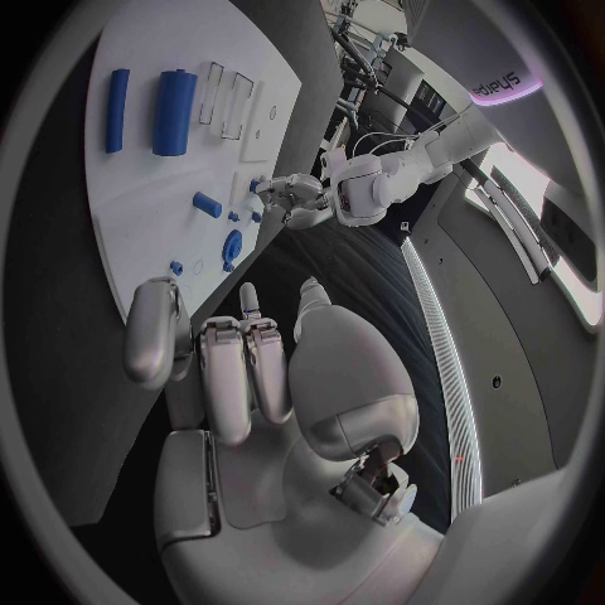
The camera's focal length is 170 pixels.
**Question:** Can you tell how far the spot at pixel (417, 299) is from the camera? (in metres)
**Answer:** Maybe 1.814 metres.

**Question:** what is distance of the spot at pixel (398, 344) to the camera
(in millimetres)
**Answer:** 1149 millimetres or so.

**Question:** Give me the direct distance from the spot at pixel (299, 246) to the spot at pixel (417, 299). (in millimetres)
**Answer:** About 1625 millimetres apart.

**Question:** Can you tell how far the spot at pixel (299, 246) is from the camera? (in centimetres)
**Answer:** 121.8 centimetres.

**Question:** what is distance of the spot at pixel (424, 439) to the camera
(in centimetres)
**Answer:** Close to 76.9 centimetres.

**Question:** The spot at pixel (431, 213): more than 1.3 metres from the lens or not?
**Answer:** yes

